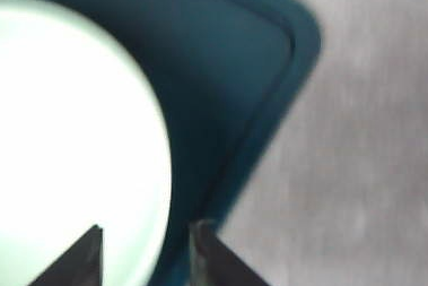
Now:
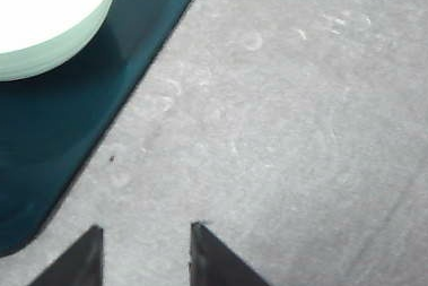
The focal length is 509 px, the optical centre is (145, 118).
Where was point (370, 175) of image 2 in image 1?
out of view
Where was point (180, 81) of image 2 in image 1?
out of view
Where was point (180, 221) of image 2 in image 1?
out of view
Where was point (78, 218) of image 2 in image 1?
out of view
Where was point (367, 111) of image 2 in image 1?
out of view
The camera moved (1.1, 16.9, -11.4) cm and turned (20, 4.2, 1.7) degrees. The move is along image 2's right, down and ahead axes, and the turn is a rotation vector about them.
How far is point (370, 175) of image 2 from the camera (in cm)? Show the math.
Same point in image 1: out of view, so can't triangulate
Depth ≈ 27.1 cm
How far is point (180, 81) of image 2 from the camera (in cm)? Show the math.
Same point in image 1: out of view, so can't triangulate
Depth ≈ 30.0 cm
